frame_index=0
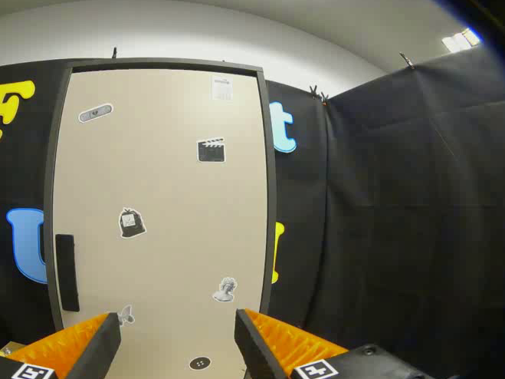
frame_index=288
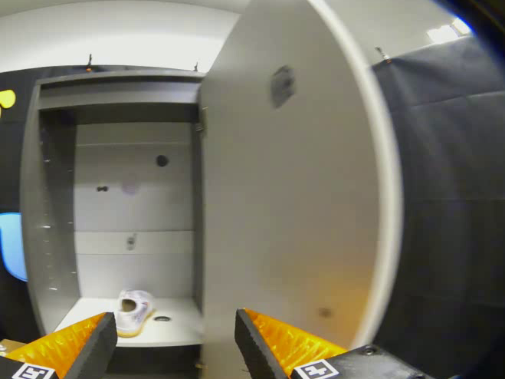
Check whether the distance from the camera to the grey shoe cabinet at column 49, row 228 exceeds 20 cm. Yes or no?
Yes
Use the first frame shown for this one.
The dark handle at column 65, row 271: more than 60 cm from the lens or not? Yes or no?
No
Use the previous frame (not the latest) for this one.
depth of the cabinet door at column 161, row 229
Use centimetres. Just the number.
32.4
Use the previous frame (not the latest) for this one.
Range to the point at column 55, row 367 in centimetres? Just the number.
4.9
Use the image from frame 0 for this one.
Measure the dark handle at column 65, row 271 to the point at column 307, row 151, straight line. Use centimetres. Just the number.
89.9
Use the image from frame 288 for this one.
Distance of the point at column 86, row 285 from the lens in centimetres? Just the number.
57.7
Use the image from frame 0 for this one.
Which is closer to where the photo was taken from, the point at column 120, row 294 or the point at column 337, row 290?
point at column 120, row 294
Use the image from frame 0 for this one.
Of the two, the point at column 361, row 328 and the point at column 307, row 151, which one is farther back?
point at column 307, row 151
